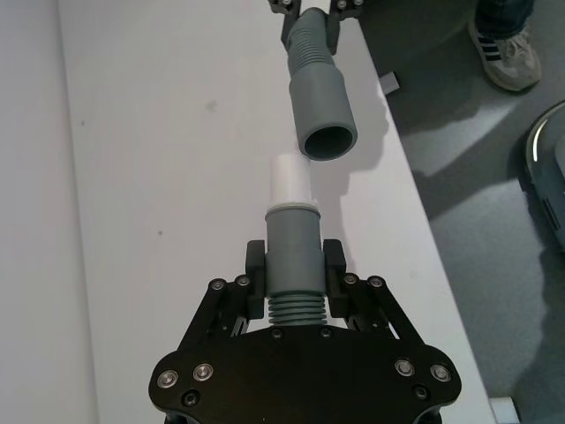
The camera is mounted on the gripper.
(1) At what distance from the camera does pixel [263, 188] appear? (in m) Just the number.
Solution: 0.373
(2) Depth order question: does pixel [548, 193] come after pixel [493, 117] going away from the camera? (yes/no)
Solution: no
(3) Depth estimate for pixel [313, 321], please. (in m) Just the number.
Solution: 0.157
